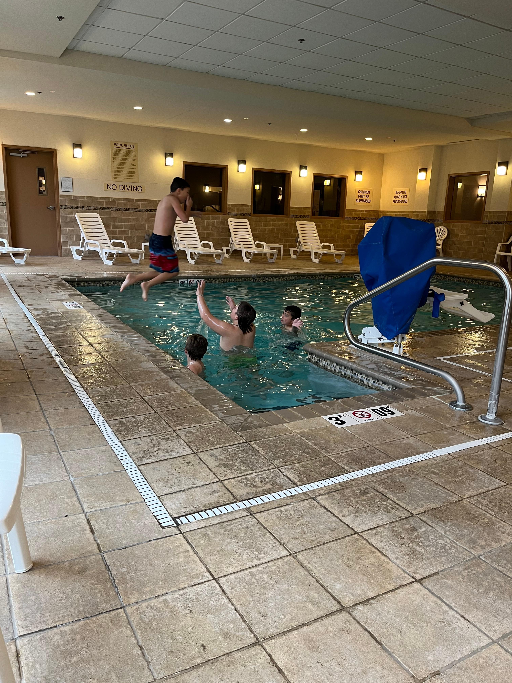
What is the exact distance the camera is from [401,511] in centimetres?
201

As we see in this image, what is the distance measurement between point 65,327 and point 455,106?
27.5 ft

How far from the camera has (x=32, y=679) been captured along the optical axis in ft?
4.02

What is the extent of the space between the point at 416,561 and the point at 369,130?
11394mm

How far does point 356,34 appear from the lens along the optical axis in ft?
20.0

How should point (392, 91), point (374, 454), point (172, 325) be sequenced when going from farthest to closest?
1. point (392, 91)
2. point (172, 325)
3. point (374, 454)

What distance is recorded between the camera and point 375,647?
4.47 feet

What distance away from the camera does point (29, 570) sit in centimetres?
159

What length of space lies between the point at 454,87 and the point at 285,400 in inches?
264

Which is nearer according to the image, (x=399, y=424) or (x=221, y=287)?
(x=399, y=424)

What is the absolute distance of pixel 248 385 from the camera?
178 inches

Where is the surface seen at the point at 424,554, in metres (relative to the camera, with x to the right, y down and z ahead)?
(0.58, 0.73, 1.75)

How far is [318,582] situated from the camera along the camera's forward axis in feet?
5.25

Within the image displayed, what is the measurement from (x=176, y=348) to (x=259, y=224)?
9.19m

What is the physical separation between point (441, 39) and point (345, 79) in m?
2.09

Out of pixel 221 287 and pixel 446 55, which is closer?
pixel 446 55

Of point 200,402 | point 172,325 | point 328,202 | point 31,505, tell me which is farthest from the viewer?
point 328,202

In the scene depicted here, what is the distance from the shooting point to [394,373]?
3854 millimetres

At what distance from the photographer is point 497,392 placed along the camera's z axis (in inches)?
113

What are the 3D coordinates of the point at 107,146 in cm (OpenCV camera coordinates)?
(-340, -446, 1172)

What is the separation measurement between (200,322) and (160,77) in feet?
12.9

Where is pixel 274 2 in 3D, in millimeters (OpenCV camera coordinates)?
(188, -3507, 5285)

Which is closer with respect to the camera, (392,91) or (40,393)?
(40,393)
